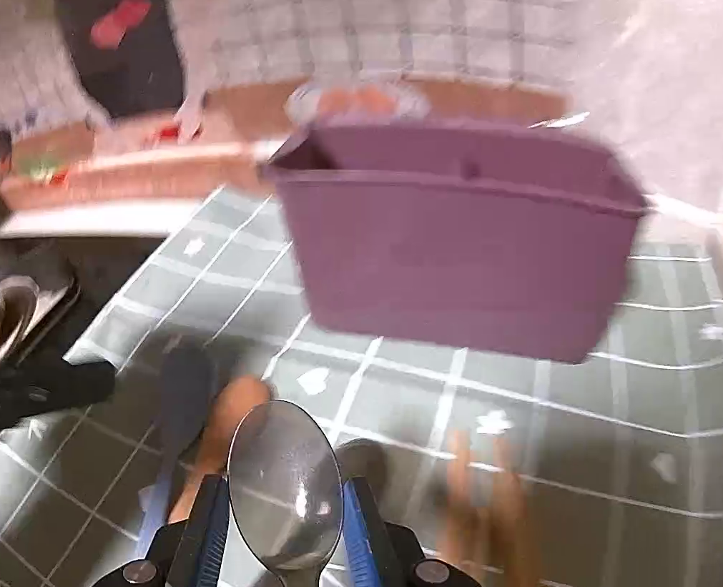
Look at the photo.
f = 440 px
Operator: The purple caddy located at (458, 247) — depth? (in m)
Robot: 0.208
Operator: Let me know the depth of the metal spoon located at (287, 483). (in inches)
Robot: 5.5
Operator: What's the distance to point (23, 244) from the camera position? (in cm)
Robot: 43.7
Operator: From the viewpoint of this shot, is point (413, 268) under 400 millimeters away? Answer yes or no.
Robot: yes
